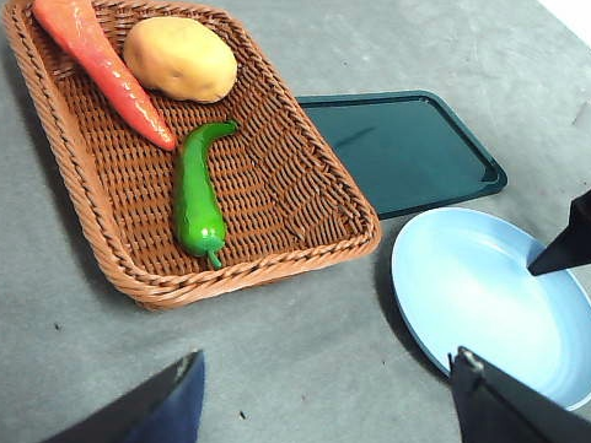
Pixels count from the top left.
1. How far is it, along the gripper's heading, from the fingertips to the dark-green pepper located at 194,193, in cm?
26 centimeters
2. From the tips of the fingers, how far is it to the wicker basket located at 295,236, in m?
0.31 meters
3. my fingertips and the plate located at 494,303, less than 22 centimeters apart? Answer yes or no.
no
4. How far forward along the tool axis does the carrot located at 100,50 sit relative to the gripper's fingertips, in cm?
32 centimeters
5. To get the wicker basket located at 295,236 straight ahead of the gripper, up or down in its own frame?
down
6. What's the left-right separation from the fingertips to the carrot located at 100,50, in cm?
17 centimeters left
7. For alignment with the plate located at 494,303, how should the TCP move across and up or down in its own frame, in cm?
14 centimeters right and 14 centimeters down
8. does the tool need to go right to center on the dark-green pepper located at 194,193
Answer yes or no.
no
